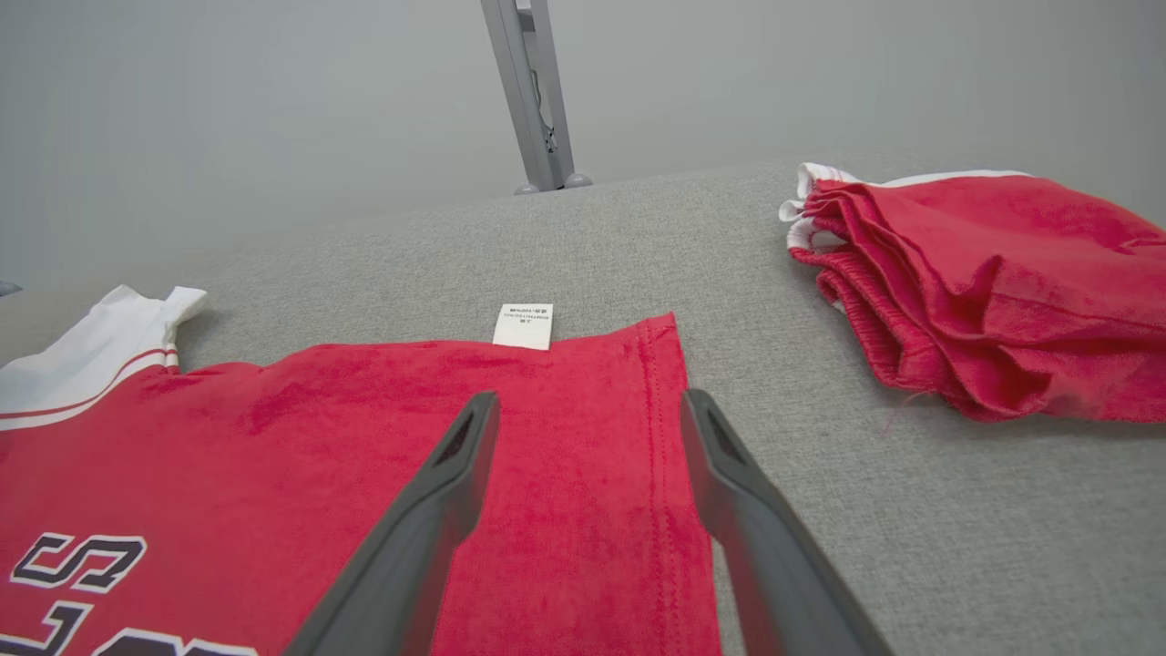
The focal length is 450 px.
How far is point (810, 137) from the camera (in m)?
0.57
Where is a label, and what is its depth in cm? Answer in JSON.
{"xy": [524, 327], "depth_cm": 21.1}
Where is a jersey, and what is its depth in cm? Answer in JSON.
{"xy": [318, 456], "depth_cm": 18.9}
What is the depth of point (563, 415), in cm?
18.5
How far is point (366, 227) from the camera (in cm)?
35.8
